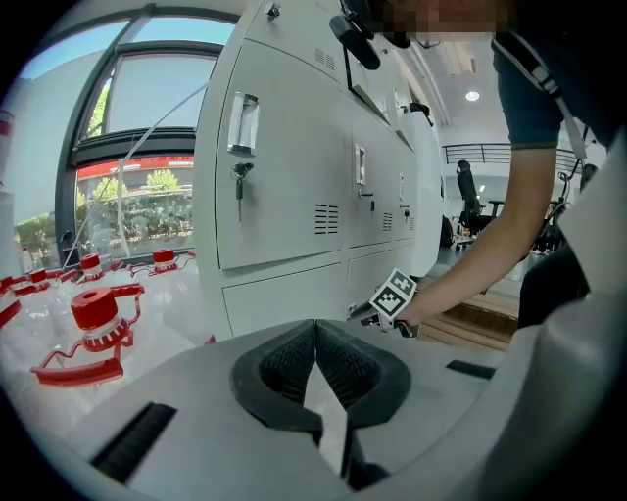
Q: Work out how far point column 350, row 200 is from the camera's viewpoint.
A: Around 34.7 centimetres.
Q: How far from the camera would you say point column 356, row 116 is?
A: Somewhere near 32.4 centimetres.
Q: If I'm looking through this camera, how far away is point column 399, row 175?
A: About 52.4 centimetres from the camera.
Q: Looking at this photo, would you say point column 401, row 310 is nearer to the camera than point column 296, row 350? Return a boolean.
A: false
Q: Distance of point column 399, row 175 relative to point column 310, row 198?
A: They're about 48.5 centimetres apart.
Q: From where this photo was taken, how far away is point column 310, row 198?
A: The depth is 27.3 centimetres.
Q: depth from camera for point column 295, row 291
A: About 28.5 centimetres from the camera.
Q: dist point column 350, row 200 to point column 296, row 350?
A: Roughly 33.9 centimetres.
